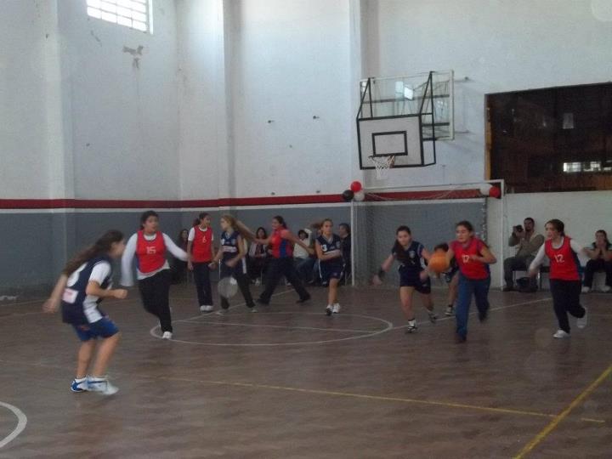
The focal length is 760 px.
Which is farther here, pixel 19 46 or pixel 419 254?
pixel 19 46

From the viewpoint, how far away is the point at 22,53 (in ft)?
59.6

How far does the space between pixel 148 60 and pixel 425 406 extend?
16593mm

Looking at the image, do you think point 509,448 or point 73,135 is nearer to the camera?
point 509,448

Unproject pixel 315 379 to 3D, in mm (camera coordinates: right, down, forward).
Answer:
(111, 1698, 8570)

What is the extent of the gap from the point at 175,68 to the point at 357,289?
342 inches

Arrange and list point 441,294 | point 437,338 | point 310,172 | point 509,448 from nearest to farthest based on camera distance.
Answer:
1. point 509,448
2. point 437,338
3. point 441,294
4. point 310,172

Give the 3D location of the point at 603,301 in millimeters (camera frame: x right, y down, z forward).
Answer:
(6225, 1501, 15820)

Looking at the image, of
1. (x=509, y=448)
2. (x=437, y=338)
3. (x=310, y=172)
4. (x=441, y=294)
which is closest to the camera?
(x=509, y=448)

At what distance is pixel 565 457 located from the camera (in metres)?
5.64

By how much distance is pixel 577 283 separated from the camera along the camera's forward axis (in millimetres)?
10562

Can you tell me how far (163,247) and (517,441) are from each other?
21.0ft

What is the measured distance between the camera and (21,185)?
18.4 metres

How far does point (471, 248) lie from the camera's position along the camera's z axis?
34.4 ft

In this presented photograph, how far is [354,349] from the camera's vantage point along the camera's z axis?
1044cm

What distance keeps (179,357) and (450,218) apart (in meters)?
10.9

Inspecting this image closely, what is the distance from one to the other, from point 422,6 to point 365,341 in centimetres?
1148

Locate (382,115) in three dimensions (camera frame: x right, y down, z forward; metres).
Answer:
(1.93, -2.90, 19.22)

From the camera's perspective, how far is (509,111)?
18.8 metres

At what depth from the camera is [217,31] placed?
21922 millimetres

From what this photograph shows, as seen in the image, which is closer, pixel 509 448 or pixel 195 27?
pixel 509 448

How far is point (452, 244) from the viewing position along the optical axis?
425 inches

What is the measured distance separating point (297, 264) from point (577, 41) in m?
9.01
